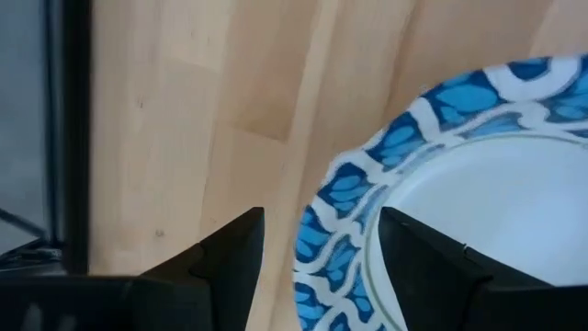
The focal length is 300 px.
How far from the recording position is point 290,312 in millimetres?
186

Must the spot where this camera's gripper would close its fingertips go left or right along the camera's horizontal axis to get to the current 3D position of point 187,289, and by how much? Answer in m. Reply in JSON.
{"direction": "left", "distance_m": 0.027}

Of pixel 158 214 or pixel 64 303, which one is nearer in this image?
pixel 64 303

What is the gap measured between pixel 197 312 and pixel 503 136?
0.426 feet

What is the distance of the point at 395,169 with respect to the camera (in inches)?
4.89

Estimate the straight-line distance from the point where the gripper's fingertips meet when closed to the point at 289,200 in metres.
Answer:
0.063

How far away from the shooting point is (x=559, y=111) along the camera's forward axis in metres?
0.103

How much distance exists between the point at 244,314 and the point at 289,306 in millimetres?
114

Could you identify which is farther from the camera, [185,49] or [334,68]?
[185,49]

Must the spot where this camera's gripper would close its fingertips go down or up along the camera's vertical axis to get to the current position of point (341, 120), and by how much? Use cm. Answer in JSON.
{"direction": "up", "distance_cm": 4.3}

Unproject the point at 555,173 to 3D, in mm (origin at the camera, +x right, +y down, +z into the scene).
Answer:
(108, 2, 123)

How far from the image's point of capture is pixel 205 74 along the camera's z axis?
0.170 metres

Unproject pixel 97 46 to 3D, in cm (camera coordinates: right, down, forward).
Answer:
(-12.8, -7.8, 18.8)

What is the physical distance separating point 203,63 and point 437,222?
0.491 feet

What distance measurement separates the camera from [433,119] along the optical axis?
10.5 cm

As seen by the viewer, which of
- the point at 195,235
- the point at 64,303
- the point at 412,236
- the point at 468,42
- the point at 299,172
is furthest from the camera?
the point at 195,235

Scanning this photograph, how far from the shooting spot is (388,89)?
0.468ft

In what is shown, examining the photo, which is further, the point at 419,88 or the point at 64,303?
the point at 419,88

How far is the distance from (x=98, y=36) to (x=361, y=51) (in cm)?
16.5

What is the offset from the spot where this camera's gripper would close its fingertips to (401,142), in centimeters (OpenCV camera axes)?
(2.9, -2.8, 0.0)

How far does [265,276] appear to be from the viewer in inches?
7.33

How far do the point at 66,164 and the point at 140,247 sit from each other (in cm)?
7.8

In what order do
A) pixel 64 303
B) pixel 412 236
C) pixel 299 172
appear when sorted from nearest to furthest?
1. pixel 64 303
2. pixel 412 236
3. pixel 299 172

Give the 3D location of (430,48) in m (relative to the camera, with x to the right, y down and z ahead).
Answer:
(0.060, -0.054, 0.133)

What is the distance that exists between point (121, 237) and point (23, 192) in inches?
3.09

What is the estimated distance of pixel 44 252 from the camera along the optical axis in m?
0.220

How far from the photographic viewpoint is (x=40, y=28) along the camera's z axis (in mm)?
180
